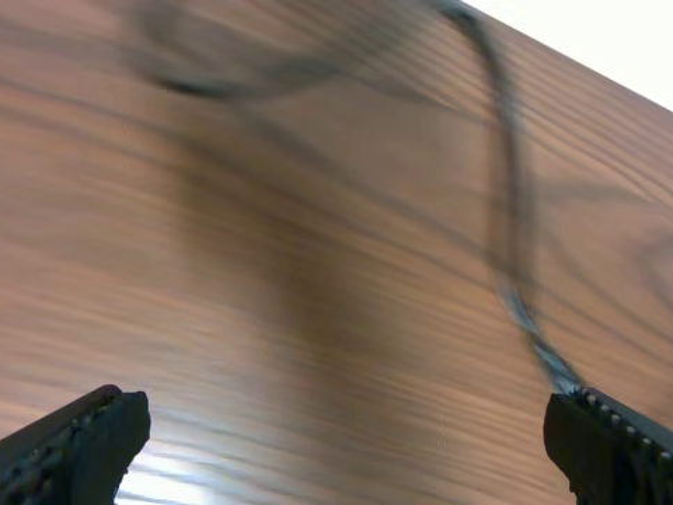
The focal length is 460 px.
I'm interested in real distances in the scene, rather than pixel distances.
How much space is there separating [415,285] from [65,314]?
0.168 m

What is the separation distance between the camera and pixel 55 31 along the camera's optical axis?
216mm

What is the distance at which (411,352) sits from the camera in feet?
0.782

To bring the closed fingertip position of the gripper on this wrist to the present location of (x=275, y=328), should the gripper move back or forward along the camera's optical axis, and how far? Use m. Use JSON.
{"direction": "forward", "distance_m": 0.130}

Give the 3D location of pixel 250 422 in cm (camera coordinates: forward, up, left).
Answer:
(21.8, -8.1, 4.1)

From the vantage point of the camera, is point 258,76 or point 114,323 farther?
point 258,76

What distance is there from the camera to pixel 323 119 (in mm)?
240

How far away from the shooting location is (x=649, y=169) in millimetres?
284

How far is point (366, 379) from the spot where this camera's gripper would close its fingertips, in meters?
0.141

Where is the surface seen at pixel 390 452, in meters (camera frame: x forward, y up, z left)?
(0.231, -0.102, -0.028)

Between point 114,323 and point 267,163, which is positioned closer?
point 114,323

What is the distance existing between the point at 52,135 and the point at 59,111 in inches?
0.46

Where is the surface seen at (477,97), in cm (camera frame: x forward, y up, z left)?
(26.1, 9.0, -8.2)

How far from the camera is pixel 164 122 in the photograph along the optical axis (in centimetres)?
22.3

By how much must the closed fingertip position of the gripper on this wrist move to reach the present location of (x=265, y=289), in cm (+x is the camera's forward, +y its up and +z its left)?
(13.0, 1.6, 3.6)

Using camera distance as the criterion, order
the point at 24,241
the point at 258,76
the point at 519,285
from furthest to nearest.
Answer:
1. the point at 519,285
2. the point at 258,76
3. the point at 24,241

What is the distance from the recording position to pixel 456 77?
25.9cm

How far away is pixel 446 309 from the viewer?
0.803 feet

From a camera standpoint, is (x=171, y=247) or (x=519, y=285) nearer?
(x=171, y=247)

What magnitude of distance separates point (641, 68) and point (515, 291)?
0.515ft

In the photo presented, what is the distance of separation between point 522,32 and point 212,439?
285 millimetres

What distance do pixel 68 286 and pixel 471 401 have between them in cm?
20.8

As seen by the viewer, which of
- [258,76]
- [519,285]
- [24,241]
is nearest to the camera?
[24,241]

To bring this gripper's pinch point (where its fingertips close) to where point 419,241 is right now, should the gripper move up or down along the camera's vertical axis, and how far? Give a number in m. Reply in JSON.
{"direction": "up", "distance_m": 0.039}

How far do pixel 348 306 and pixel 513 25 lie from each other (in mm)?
196

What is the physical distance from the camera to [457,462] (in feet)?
0.781

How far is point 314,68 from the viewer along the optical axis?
0.793ft
